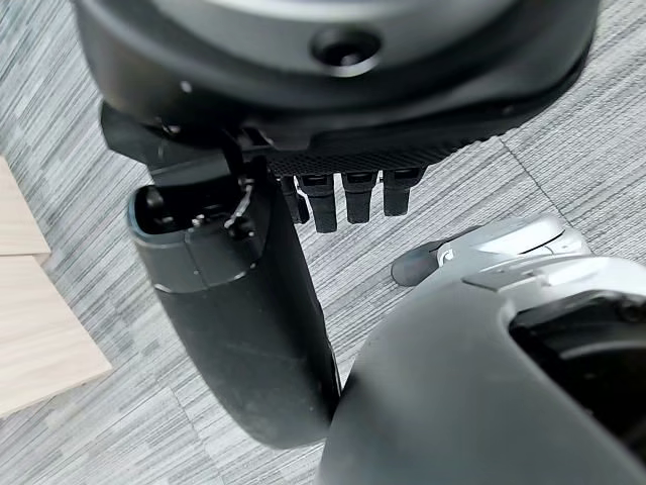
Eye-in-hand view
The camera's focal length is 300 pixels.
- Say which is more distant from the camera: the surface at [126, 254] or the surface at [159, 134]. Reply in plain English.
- The surface at [126, 254] is farther.
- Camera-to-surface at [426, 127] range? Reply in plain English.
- Roughly 6.0 centimetres from the viewpoint.
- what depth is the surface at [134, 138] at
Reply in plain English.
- It's 6.1 centimetres away.
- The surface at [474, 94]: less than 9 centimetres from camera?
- Yes
